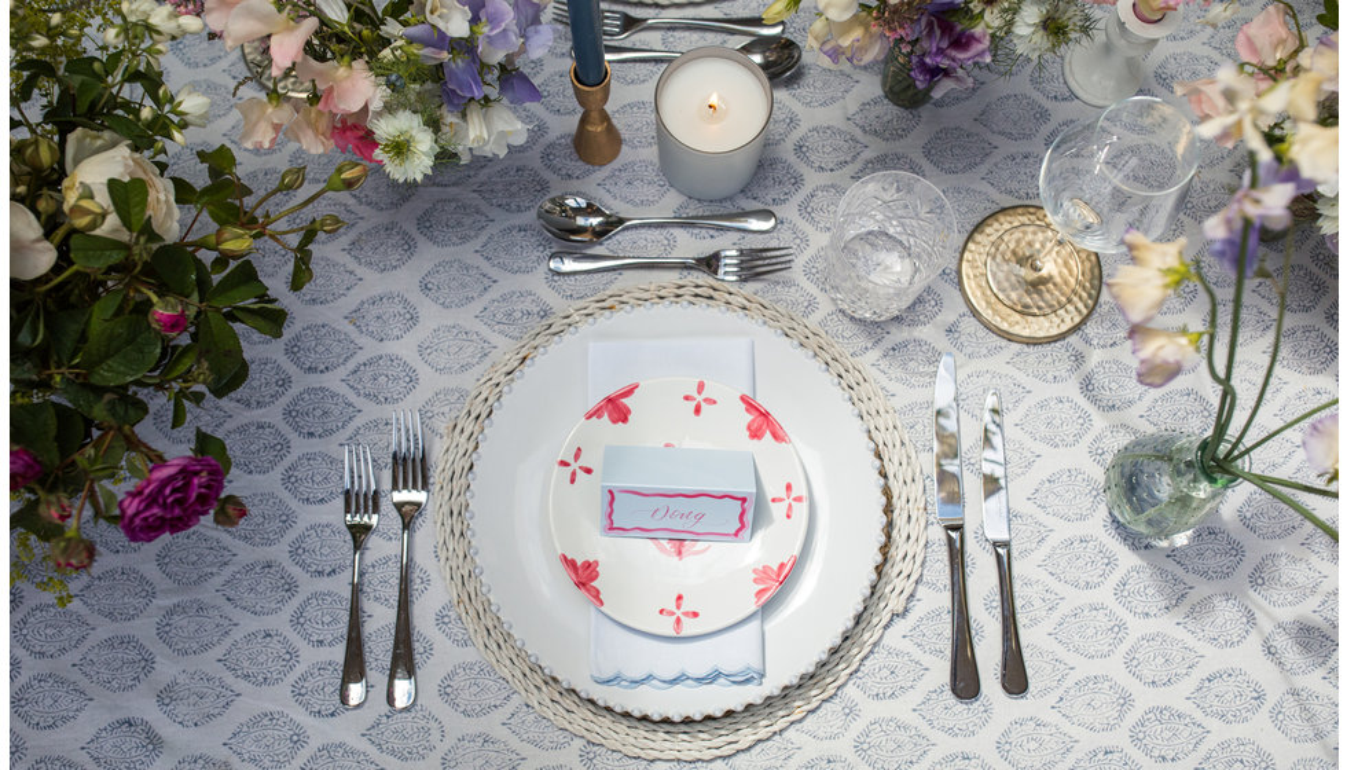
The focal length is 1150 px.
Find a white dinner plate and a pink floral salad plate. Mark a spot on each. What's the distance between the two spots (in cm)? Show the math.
White dinner plate: pixel (544, 576), depth ≈ 80.1 cm
Pink floral salad plate: pixel (678, 564), depth ≈ 79.5 cm
Difference across the image ≈ 9.3 cm
Depth difference = 80.1 - 79.5 = 0.6 cm
Distance = √(difference across the image² + depth difference²) = √(9.3² + 0.6²) = 9.3 cm
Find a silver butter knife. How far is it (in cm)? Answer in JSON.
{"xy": [954, 524], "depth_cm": 80.7}
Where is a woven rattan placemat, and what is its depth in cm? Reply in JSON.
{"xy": [756, 714], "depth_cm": 78.7}
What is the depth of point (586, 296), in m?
0.864
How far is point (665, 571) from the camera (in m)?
0.793
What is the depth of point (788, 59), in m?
0.889
